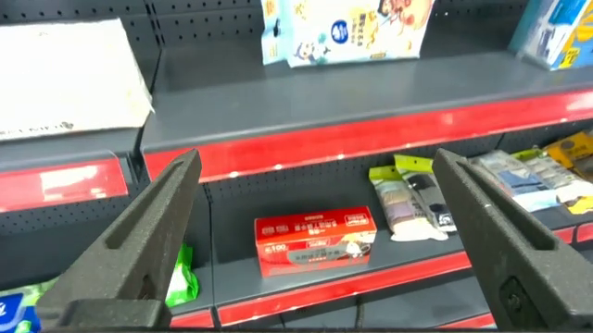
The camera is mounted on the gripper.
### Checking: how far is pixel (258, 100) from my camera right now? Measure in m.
Around 0.396 m.

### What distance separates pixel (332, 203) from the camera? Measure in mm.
Around 818 mm.

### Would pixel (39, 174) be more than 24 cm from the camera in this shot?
Yes.

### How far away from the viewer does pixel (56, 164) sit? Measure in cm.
Around 32.0 cm.

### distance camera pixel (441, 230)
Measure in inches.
Around 27.5 in.

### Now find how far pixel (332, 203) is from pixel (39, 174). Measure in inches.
Around 24.6 in.

